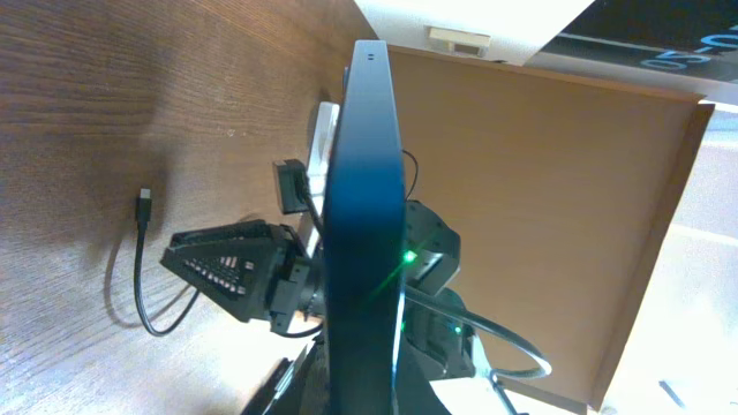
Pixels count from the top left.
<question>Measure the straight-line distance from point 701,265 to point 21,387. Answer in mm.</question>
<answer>approximately 3003 millimetres</answer>
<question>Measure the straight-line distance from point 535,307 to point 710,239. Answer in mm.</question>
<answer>approximately 1875 millimetres</answer>
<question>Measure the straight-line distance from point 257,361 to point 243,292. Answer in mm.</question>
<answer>approximately 417 millimetres</answer>
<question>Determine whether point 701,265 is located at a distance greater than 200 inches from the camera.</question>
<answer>no</answer>
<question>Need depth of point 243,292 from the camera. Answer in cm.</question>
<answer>approximately 28.8 centimetres</answer>
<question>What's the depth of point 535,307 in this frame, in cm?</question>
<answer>approximately 98.4 centimetres</answer>
